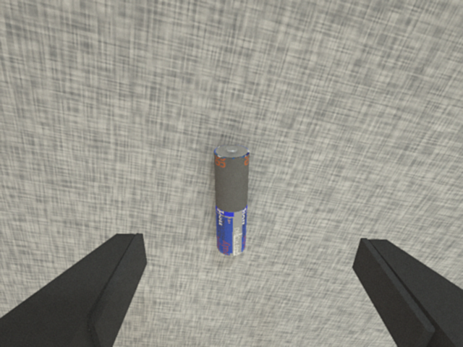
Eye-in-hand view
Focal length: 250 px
**Question:** Aligning with point (92,165). Lateral correction? Vertical correction? Measure in cm. Number only. Positive means right and down.
**Answer:** (-8.4, -0.7)

**Question:** How far do I need to slide sideways to line up with point (218,210)? Measure in cm. Number only. Use signs: + is right.
**Answer:** -1.4

**Question:** Find the gripper-frame vertical offset from the pointing axis to point (307,25). Measure in cm. Number only. Count down as positive.
**Answer:** -7.3

**Question:** In this wrist-cam shot, is point (307,25) right of the fingers? Return a boolean.
**Answer:** True

**Question:** Current distance from fingertips to the battery? Measure in cm. Number only.
**Answer:** 4.7

